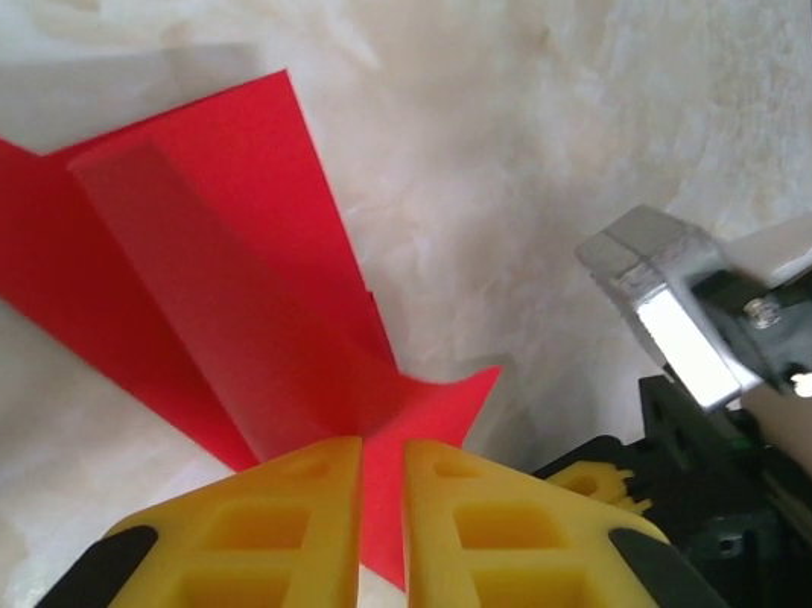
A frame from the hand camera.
[INFO] depth of the paper plane near x=222, y=274: 12.2 centimeters
[INFO] sideways and up-down fingertip shift to the paper plane near x=222, y=274: Left by 3.3 centimeters / up by 1.4 centimeters
